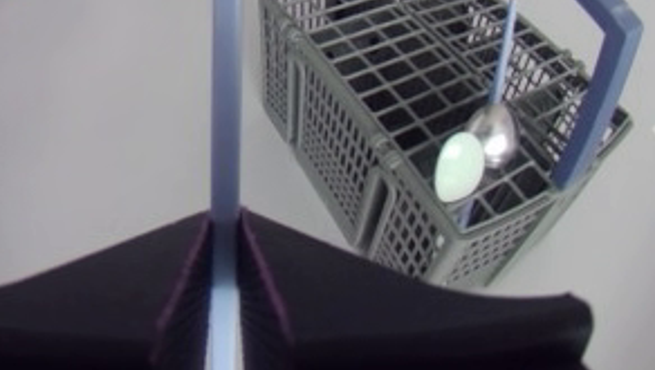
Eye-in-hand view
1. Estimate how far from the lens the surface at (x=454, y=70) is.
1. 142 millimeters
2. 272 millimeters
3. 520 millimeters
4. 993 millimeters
2
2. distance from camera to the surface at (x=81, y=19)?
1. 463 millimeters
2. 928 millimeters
1
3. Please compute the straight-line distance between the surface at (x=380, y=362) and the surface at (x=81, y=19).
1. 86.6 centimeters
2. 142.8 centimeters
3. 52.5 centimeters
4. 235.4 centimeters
3
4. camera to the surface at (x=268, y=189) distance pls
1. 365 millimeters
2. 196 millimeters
1
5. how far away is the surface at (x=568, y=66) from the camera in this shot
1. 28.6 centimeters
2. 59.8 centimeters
1
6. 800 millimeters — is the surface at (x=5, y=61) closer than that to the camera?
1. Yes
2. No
1
